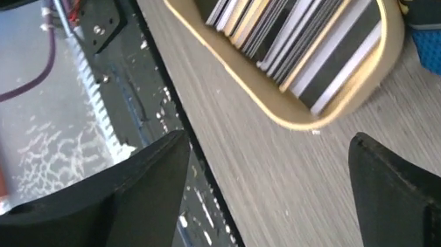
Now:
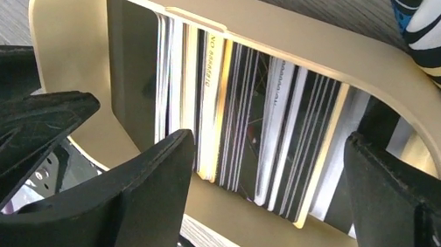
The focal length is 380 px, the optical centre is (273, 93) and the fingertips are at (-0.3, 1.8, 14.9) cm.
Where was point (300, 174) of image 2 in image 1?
[296, 55]
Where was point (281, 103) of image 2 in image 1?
out of view
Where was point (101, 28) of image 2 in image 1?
out of view
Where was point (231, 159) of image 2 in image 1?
[259, 33]
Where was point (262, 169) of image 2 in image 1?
[277, 43]
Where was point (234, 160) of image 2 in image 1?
[261, 34]
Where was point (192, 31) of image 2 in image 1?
out of view
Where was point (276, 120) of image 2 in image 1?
[300, 10]
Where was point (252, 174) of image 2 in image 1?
[268, 46]
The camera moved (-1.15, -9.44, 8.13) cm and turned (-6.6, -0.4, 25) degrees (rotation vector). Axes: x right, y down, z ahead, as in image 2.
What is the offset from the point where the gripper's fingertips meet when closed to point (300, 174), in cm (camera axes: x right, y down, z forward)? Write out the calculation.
Same point in image 1: (296, 55)
Lens distortion: small
Without the rotation = (296, 55) rotated by (6.6, 0.4, -25) degrees = (271, 5)
Disparity in y = 5 - 174 = -169 px
Pixels from centre = 5 - 93 = -88 px
Depth = (focal length * move down - pixels from centre * move ahead) / disparity = (380 * (-9.44) - (-88) * 8.13) / (-169) = (-3587.2 - (-715.44)) / (-169) = -2871.76 / (-169) = 17.0 cm
Right of the camera = (x - centre x) * depth / focal length = (300 - 273) * 17.0 / 380 = 1.2 cm
Down from the camera = (y - centre y) * depth / focal length = (174 - 93) * 17.0 / 380 = 3.6 cm
Offset = (right, down, depth) - fingertips = (1.2, 3.6, 17.0) - (-0.3, 1.8, 14.9) = (1.5, 1.8, 2.1) cm
Would closing now pinch that exact spot? no
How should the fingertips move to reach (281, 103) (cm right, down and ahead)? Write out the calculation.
Same point in image 1: out of view, so can't triangulate
Depth ~ 14.8 cm
Right of the camera = (x - centre x) * depth / focal length = (281 - 273) * 14.8 / 380 = 0.3 cm
Down from the camera = (y - centre y) * depth / focal length = (103 - 93) * 14.8 / 380 = 0.4 cm
Offset = (right, down, depth) - fingertips = (0.3, 0.4, 14.8) - (-0.3, 1.8, 14.9) = (0.6, -1.4, -0.1) cm
Would closing now pinch that exact spot? maybe
